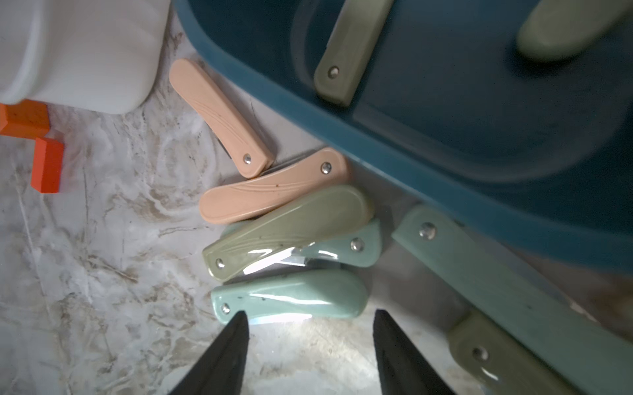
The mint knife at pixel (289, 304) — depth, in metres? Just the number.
0.118

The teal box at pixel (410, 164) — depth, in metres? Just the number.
0.044

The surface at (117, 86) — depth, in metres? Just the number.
0.148

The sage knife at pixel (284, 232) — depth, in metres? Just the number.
0.107

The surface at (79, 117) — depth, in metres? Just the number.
0.217

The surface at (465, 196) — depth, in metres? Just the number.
0.040

